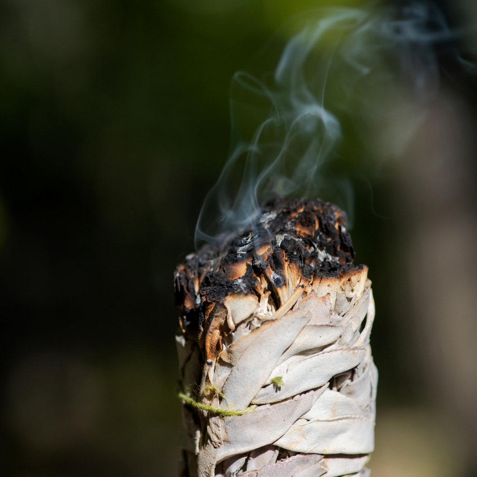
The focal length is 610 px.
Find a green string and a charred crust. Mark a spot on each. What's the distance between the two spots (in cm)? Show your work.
Green string: at (214, 408), depth ~ 10.8 cm
Charred crust: at (263, 263), depth ~ 11.2 cm
Difference in the image plane ~ 2.7 cm
Depth difference = 11.2 - 10.8 = 0.4 cm
Distance = sqrt(difference in the image plane**2 + depth difference**2) = sqrt(2.7**2 + 0.4**2) = 2.7 cm
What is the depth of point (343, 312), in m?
0.115
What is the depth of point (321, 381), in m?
0.111
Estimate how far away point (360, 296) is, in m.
0.116
